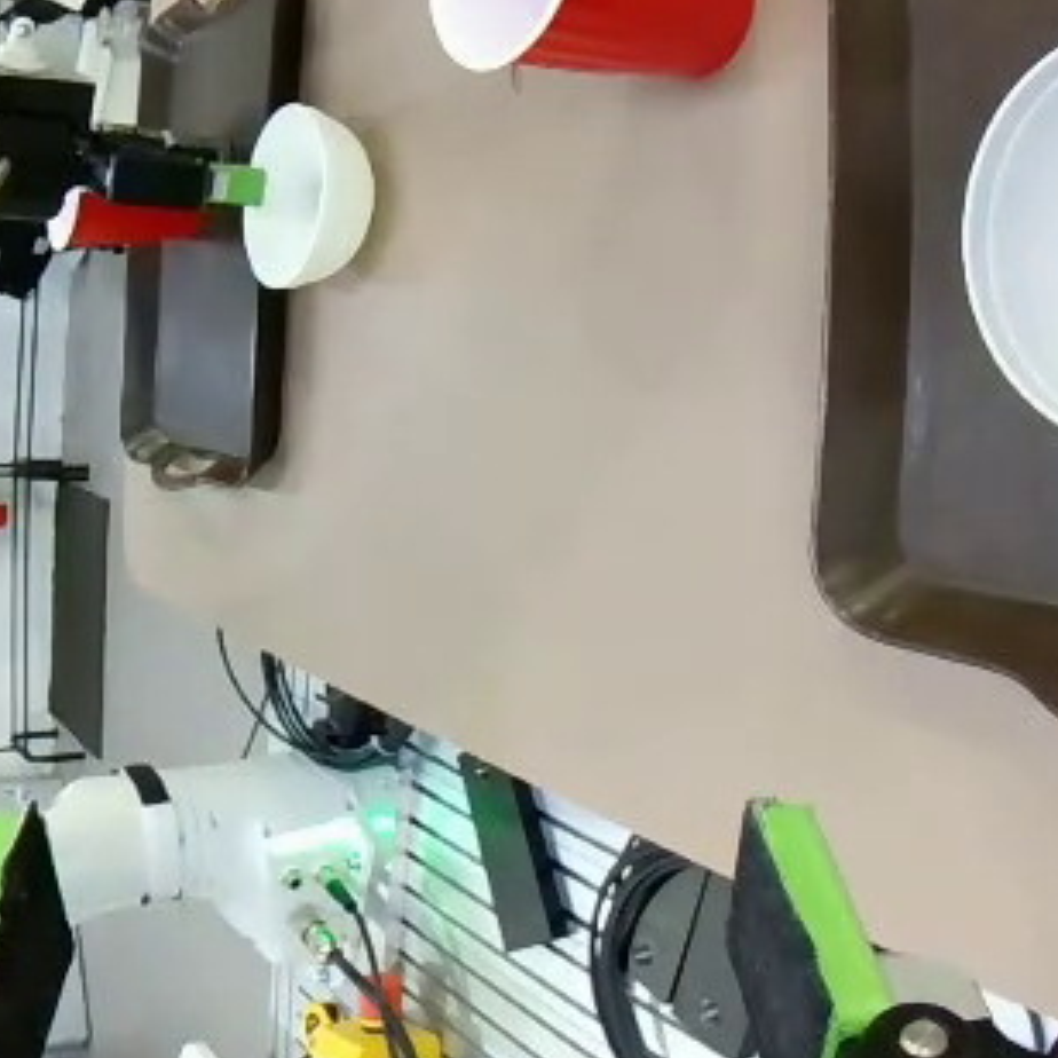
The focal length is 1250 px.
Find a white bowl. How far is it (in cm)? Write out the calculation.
Location: (310, 221)
Edges: (309, 108), (309, 283)
Apparent span = 283 - 108 = 175 px
Physical span ≈ 10.3 cm
Distance from the camera = focal length * physical span / apparent span = 1250 * 10.3 / 175 = 73.6 cm
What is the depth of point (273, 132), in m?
0.751
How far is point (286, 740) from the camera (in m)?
1.070
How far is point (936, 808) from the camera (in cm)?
39.8
